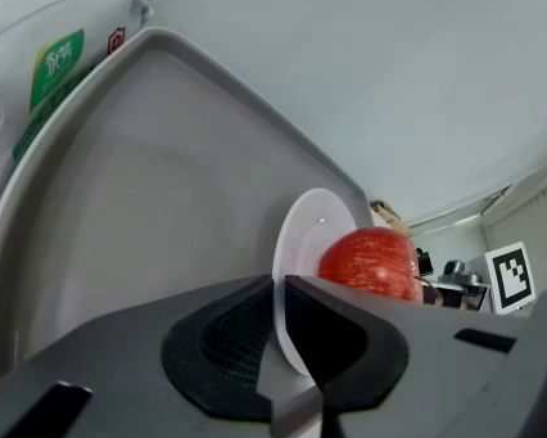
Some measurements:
is pixel (414, 202) closer than 200 centimeters to the camera
(yes/no)
Answer:
yes
Point to the apple, then give the depth in centimetres. If it isn't there, say "NOT_FOUND".
Answer:
(371, 262), 11.7 centimeters
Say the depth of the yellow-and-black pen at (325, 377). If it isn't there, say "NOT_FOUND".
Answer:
NOT_FOUND
